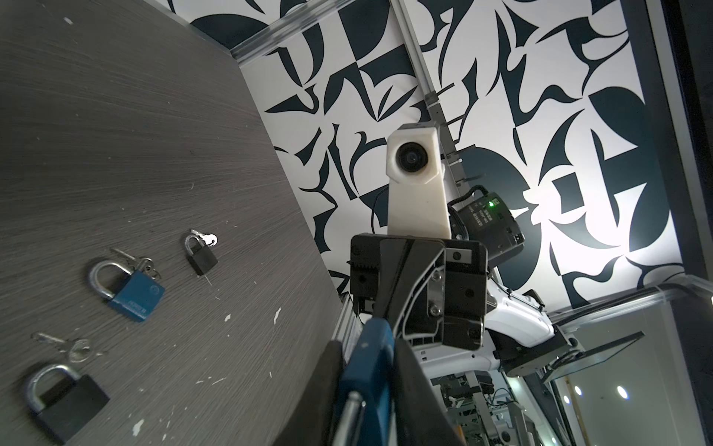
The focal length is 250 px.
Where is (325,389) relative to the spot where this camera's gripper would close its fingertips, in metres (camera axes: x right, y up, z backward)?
(-0.010, 0.008, 0.029)

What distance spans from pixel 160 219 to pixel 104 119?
0.401 ft

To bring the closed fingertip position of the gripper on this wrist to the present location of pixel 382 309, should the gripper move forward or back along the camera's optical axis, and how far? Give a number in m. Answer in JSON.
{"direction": "forward", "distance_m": 0.027}

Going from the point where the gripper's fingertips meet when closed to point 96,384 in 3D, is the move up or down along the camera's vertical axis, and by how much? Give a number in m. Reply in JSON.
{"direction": "down", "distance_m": 0.084}

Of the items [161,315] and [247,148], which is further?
[247,148]

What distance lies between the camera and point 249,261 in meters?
0.437

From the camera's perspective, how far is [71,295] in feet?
0.706

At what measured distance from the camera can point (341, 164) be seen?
0.746m

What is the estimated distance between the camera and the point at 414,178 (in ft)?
0.560

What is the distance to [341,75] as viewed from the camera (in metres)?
0.702

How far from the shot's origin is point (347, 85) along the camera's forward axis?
2.311 feet

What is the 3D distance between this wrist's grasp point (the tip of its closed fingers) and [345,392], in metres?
0.032

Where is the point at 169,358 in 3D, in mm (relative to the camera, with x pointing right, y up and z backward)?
(-212, -146, -269)

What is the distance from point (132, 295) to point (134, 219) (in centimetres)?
8.6

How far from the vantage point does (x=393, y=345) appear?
0.090 metres

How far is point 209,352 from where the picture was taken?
0.312m

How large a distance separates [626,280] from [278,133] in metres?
1.076

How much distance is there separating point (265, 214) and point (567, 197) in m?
0.784

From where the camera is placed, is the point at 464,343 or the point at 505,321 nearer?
the point at 464,343

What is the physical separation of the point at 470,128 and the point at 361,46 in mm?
364

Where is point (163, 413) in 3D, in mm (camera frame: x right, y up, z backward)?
(-200, -185, -247)

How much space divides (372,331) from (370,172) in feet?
2.198

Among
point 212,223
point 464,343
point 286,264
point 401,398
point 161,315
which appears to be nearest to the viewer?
point 401,398

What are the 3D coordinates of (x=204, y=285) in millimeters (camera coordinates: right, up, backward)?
(-219, -91, -338)

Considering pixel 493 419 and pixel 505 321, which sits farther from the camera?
pixel 493 419

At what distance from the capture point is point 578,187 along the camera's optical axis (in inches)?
26.57

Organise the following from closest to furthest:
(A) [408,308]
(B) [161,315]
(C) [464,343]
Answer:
(A) [408,308] < (C) [464,343] < (B) [161,315]
